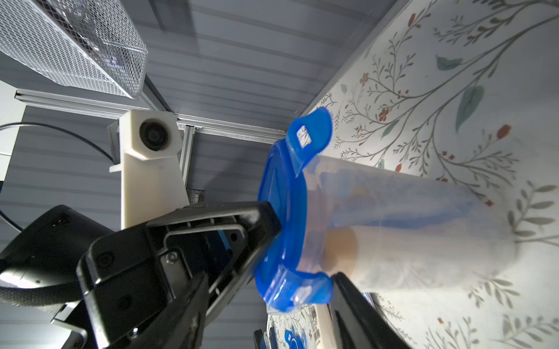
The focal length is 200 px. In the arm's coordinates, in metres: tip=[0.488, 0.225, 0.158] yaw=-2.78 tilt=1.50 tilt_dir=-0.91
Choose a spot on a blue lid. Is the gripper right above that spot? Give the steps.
Blue lid: at (284, 281)
Going straight down, the gripper lands at: (272, 282)
Error right in the picture ≈ 0.014 m
Error up in the picture ≈ -0.004 m
Picture right, in the arm's axes = (cos(yaw), sin(yaw)) = (cos(-2.78), sin(-2.78)) = (-0.935, -0.354)
Picture up, in the arm's axes = (-sin(yaw), cos(yaw)) = (0.354, -0.935)
Move = error right × picture right + error up × picture up = 0.014 × (-0.935, -0.354) + (-0.004) × (0.354, -0.935) = (-0.015, -0.001) m
Goal = tip + move = (0.488, 0.225) + (-0.015, -0.001) = (0.473, 0.224) m
Distance to move = √((-0.015)² + (-0.001)²) = 0.015 m
Lined up (within 0.02 m)? 0.015 < 0.02, so yes
